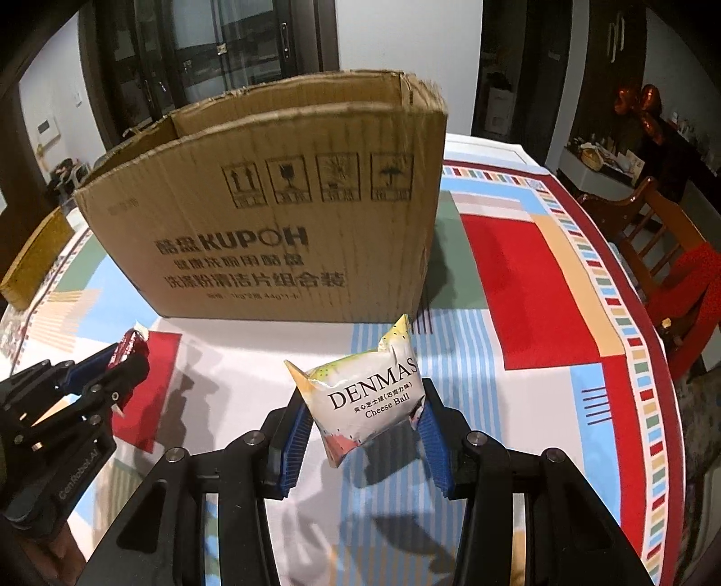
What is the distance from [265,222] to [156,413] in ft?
0.556

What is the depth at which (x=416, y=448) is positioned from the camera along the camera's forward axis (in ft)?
0.490

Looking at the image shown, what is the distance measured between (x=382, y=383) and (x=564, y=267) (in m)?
0.254

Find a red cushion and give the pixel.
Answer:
(676, 270)

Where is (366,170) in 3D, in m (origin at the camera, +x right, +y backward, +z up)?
(0.001, -0.101, 0.056)

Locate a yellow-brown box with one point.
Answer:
[32, 266]

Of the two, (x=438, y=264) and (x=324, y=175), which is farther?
(x=438, y=264)

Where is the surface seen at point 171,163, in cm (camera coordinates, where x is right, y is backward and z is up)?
(-8.8, -9.1, 6.7)

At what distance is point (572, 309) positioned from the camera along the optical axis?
0.662ft

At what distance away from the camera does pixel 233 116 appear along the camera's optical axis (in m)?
0.186

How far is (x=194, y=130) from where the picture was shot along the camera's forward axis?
0.191 m

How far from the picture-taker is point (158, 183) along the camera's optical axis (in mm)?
98

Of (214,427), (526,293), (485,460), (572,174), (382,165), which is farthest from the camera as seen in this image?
(572,174)

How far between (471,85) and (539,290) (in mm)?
1180

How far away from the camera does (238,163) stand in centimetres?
9.6

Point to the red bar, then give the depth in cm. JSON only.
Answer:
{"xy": [128, 349], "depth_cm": 12.8}

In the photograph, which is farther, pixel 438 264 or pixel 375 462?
pixel 438 264

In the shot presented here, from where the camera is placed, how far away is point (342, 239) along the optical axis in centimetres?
13.3

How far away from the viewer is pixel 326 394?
95mm

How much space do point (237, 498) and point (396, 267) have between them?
0.129 meters
